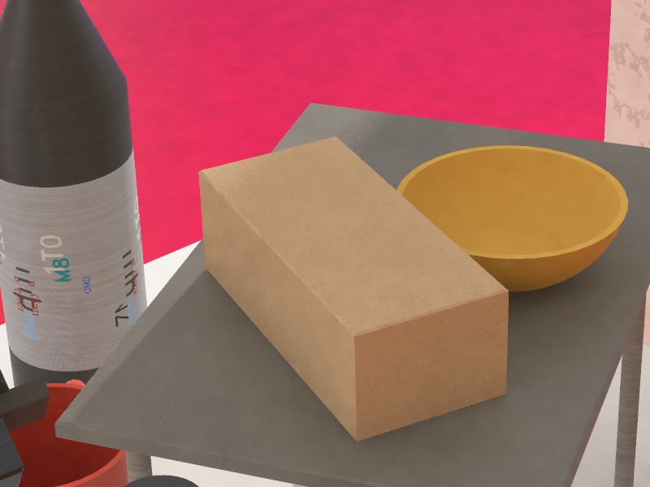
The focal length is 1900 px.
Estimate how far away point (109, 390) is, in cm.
73.2
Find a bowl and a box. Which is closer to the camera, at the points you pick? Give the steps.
Bowl: at (521, 210), depth ~ 82.6 cm
Box: at (354, 286), depth ~ 70.1 cm
Compare the depths: 70.1 < 82.6
Closer: box
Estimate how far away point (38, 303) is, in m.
0.975
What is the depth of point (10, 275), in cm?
97.7
